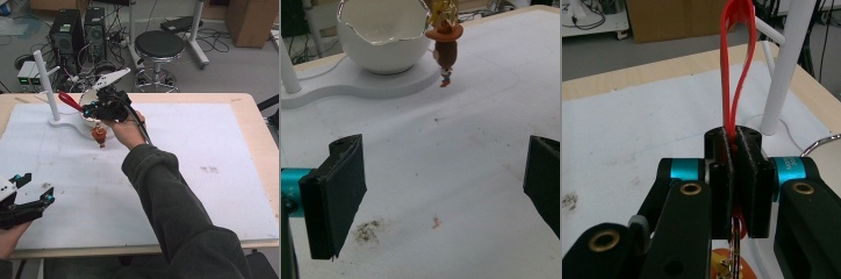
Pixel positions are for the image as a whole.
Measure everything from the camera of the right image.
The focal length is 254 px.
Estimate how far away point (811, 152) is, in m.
0.21
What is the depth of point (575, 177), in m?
0.29
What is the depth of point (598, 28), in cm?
172.7
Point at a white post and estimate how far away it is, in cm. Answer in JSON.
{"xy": [788, 57], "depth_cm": 24.3}
